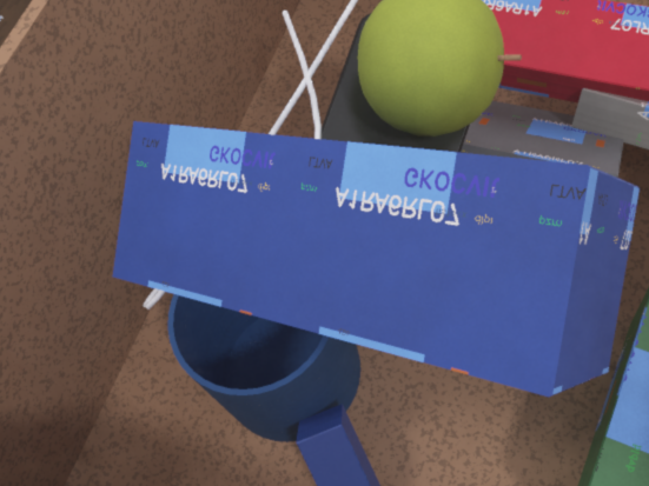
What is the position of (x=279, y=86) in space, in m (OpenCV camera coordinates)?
(-0.035, -0.123, 0.593)

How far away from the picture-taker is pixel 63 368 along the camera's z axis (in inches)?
17.44

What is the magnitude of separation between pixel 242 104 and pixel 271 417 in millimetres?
262

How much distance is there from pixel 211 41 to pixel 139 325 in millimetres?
198

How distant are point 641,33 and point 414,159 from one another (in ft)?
0.778

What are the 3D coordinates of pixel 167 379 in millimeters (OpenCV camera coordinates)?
(-102, 89, 495)

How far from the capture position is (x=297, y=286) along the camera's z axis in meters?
0.287

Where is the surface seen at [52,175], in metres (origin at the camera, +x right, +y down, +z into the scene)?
(-0.141, -0.035, 0.393)

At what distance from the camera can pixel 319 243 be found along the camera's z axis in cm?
28.2

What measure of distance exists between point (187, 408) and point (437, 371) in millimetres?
160

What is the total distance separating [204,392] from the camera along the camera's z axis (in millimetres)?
487

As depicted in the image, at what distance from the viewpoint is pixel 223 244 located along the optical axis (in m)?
0.309

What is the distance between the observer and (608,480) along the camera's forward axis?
349mm

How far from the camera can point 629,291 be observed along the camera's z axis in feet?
1.541

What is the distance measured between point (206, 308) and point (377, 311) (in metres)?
0.196

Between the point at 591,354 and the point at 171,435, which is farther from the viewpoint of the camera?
the point at 171,435

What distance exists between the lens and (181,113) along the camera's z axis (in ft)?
1.634

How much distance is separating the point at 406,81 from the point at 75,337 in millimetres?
252

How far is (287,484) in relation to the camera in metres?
0.452
